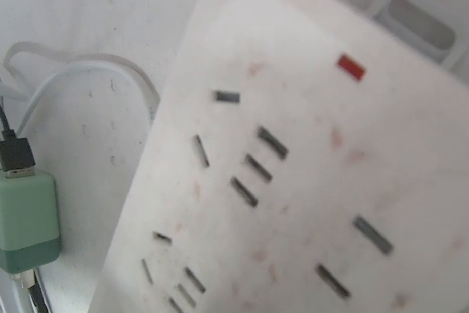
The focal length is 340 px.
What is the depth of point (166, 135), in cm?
9.2
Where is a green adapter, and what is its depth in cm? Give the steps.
Position in the image: (17, 223)
Edge pixels: (12, 175), (21, 272)
Apparent span = √((21 − 12)² + (272 − 175)²) = 97 px
True span ≈ 4.5 cm
Distance from the camera = focal length × true span / apparent span = 340 × 4.5 / 97 = 15.8 cm
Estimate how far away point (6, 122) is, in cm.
17.4
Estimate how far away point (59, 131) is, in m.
0.158
